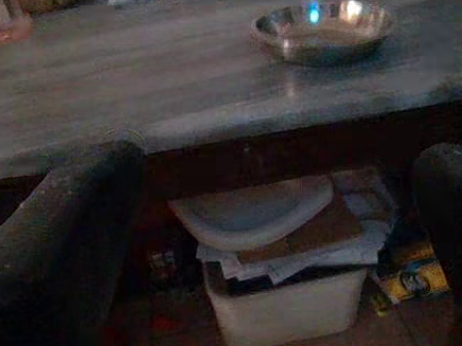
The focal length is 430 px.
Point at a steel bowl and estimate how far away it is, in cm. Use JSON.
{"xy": [319, 34], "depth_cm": 45.5}
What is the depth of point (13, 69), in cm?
47.2
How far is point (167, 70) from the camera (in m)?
0.43
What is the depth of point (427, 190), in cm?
9.4
